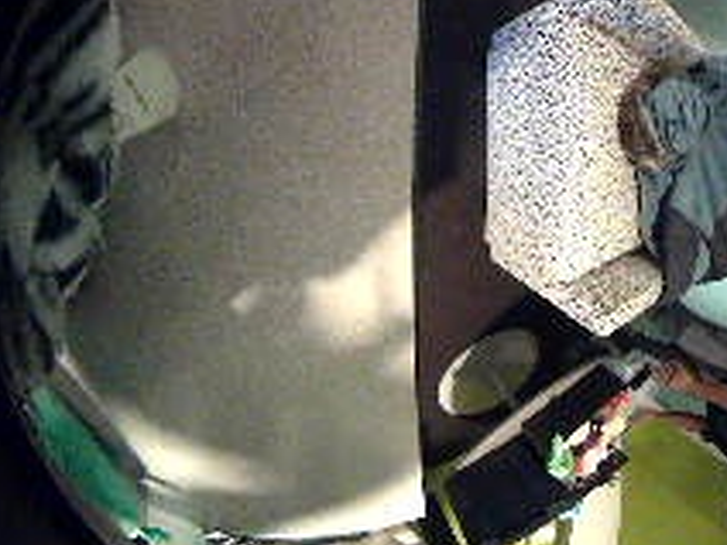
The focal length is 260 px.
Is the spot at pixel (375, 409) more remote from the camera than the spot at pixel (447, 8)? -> no
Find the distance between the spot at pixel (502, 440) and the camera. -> roughly 70.4 cm
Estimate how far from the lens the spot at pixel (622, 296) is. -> roughly 39.9 cm
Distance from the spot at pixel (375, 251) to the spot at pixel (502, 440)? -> roughly 95.4 cm
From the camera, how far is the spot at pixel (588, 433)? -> roughly 55.4 cm
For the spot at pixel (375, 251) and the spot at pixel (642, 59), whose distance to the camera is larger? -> the spot at pixel (642, 59)
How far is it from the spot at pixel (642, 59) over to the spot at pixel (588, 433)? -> roughly 116.4 cm
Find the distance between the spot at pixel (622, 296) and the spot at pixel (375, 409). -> roughly 64.8 cm
